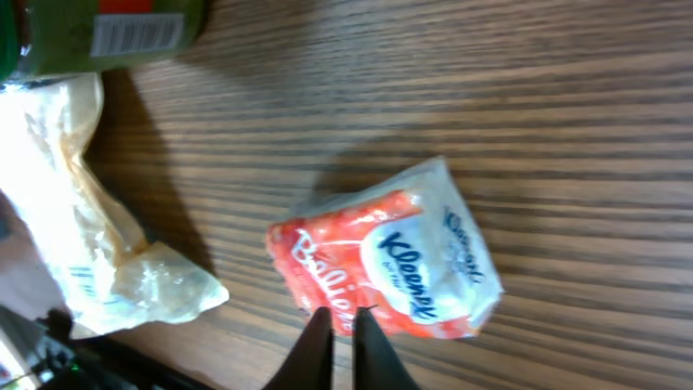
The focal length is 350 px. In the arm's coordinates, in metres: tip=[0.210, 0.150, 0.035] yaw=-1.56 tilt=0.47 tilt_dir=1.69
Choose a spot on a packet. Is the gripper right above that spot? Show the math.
Packet: pixel (381, 248)
Where the gripper would land: (365, 288)
Gap right in the picture ~ 0.004 m
Gap up in the picture ~ 0.016 m
Picture right, in the arm's axes = (cos(yaw), sin(yaw)) = (cos(-1.56), sin(-1.56)) = (0.011, -1.000)
Picture up, in the arm's axes = (-sin(yaw), cos(yaw)) = (1.000, 0.011)
Move = gap right * picture right + gap up * picture up = 0.004 * (0.011, -1.000) + 0.016 * (1.000, 0.011) = (0.016, -0.004) m
Target = tip + move = (0.210, 0.150) + (0.016, -0.004) = (0.226, 0.146) m
Length of the move = sqrt(0.016**2 + (-0.004)**2) = 0.016 m
Lined up (within 0.02 m)? 0.016 < 0.02, so yes
